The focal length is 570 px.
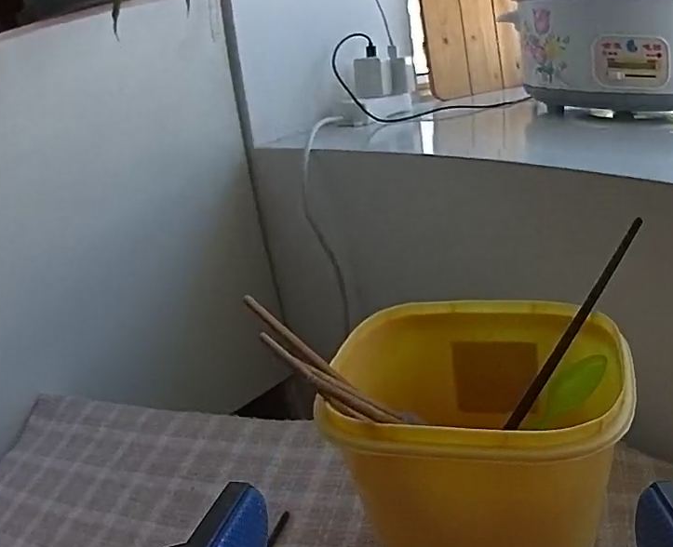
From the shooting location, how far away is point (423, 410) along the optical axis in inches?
12.94

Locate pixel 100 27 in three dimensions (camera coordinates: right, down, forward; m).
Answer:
(-0.255, -0.256, 0.524)

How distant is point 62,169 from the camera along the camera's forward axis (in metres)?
0.54

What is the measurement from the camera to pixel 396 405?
0.32 meters

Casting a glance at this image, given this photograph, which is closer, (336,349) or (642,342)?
(642,342)

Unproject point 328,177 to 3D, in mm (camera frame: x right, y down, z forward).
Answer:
(-10, -98, 583)

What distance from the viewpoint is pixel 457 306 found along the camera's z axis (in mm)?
310

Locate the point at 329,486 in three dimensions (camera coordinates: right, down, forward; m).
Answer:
(-0.008, 0.149, 0.388)

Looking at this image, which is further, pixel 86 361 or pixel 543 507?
pixel 86 361

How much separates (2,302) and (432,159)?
1.441 ft

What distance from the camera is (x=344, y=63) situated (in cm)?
71.5

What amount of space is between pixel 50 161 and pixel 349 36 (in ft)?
1.28

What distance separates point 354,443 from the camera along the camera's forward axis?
23.0 centimetres

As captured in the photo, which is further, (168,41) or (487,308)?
(168,41)

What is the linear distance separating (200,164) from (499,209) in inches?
14.12

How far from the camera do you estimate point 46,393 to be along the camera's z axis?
556 millimetres

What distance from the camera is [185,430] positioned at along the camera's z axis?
47.9 cm

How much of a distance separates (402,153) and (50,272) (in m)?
0.37

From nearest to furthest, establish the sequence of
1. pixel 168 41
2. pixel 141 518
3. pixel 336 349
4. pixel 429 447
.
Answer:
pixel 429 447 → pixel 141 518 → pixel 168 41 → pixel 336 349

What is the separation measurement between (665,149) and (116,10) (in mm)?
452

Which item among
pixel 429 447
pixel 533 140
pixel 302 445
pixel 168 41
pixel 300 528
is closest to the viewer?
pixel 429 447

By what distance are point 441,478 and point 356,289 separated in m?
0.39

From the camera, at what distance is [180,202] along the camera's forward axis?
63.4cm
